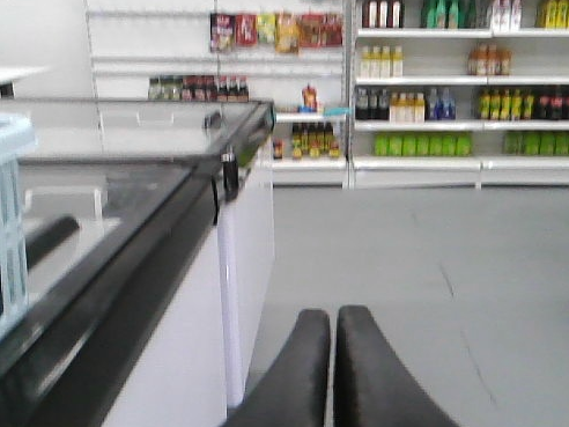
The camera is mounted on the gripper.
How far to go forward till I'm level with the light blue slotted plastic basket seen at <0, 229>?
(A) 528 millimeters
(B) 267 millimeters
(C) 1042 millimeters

(B) 267 millimeters

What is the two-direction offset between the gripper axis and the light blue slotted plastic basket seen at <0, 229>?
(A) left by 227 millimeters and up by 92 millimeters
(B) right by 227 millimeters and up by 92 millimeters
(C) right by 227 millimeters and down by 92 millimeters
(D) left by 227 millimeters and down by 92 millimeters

(D) left by 227 millimeters and down by 92 millimeters

